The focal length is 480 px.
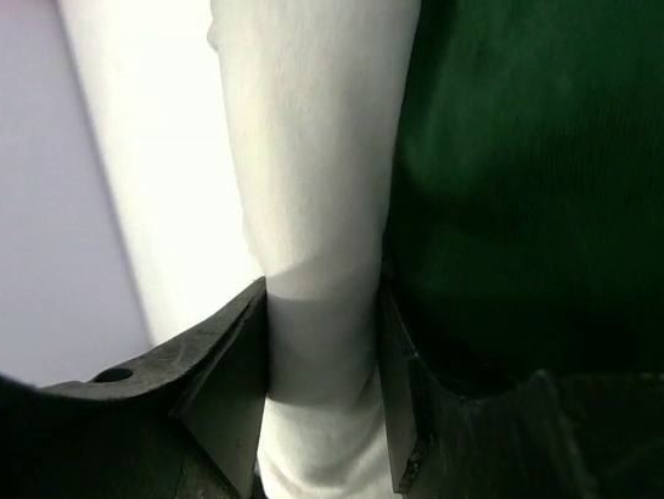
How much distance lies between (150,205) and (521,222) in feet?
1.275

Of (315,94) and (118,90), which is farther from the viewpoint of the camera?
(118,90)

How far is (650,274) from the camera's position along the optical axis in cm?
8.0

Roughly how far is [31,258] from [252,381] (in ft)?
1.841

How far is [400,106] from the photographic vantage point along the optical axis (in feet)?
0.382

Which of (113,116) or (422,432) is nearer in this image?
(422,432)

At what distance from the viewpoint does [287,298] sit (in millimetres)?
128

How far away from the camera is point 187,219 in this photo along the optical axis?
0.342 meters

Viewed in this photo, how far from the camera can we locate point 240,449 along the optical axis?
0.339ft

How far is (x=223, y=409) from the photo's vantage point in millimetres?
89

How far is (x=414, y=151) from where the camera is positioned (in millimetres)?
116

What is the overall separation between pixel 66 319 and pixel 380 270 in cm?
57.2

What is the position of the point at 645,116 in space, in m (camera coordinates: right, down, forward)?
(0.049, -0.021, 0.073)

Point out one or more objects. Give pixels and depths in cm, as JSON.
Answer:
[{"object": "green t-shirt", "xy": [552, 161], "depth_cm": 8.7}]

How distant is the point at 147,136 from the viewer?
1.225ft

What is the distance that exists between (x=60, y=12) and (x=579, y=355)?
64.3 centimetres

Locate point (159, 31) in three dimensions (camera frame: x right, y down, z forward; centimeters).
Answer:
(-10.4, -13.2, 28.5)

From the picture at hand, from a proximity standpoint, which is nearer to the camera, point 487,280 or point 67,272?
point 487,280
